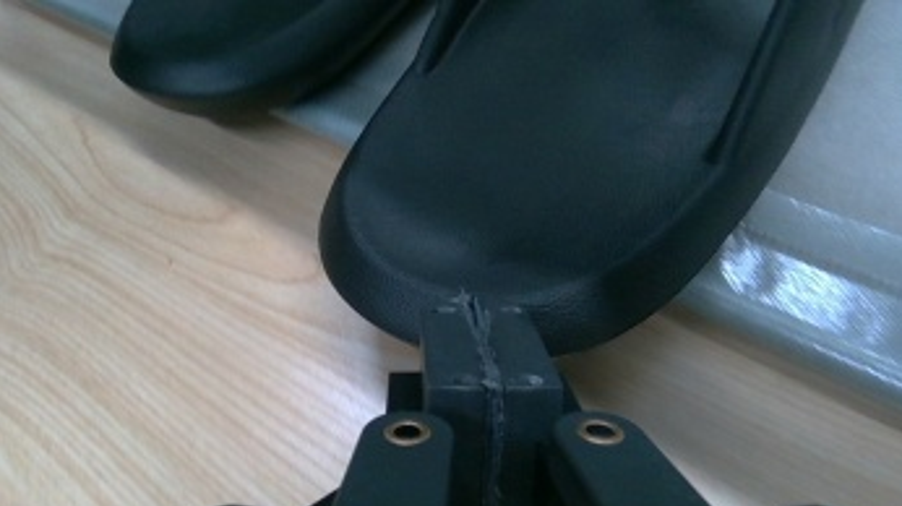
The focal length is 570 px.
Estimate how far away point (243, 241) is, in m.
0.18
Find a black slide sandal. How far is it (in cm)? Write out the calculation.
Location: (572, 147)
Edges: (340, 177), (767, 177)
Size in pixels = 767 - 340 = 427 px
Actual size ≈ 8.8 cm
Depth = focal length * actual size / size in pixels = 570 * 8.8 / 427 = 11.7 cm
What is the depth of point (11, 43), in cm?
26.5
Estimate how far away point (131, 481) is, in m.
0.14
